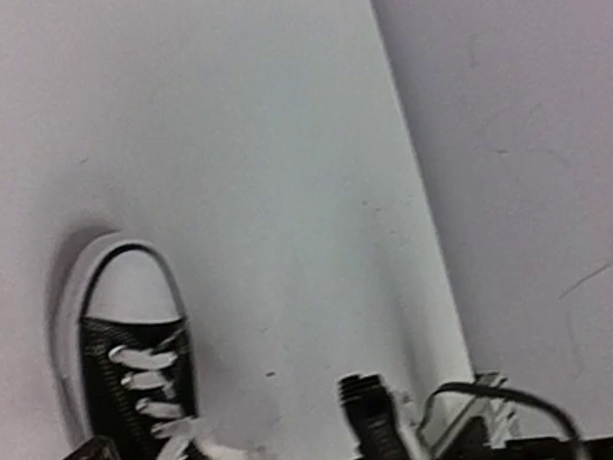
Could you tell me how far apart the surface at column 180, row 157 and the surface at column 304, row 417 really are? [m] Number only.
0.238
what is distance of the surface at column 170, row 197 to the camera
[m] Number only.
0.408
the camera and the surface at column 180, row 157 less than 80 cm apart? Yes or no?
yes
